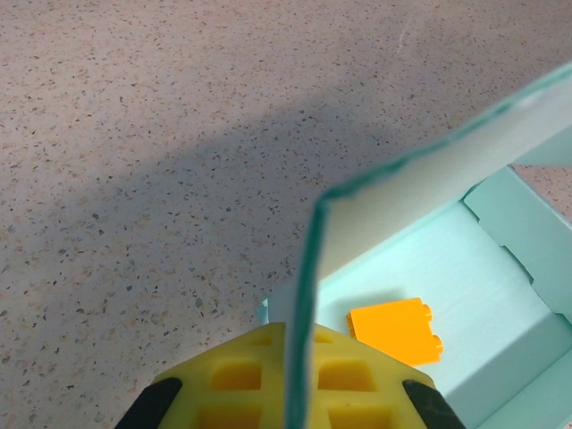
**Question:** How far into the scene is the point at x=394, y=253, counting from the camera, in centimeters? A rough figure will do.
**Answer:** The camera is 21 cm from the point at x=394, y=253.

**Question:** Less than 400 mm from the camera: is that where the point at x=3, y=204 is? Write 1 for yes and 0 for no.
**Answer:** 1

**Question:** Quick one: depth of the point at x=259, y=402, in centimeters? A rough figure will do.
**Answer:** I'd say 6 cm.

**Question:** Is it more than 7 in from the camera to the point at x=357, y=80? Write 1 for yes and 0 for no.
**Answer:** 1

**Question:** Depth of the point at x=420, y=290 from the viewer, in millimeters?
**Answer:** It's about 202 mm away.

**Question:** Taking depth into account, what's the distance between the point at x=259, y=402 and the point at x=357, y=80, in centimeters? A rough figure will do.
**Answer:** Estimated: 31 cm.

